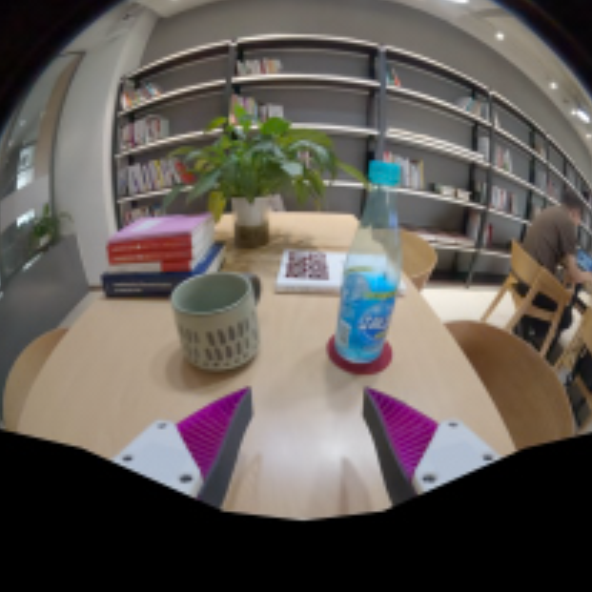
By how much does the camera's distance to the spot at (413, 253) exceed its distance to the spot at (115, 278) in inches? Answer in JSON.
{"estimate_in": 16.1}

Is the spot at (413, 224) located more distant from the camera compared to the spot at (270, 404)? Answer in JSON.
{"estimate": true}

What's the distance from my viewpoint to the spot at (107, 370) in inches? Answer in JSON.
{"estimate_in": 10.2}

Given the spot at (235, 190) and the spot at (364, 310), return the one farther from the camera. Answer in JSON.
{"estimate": "spot at (235, 190)"}

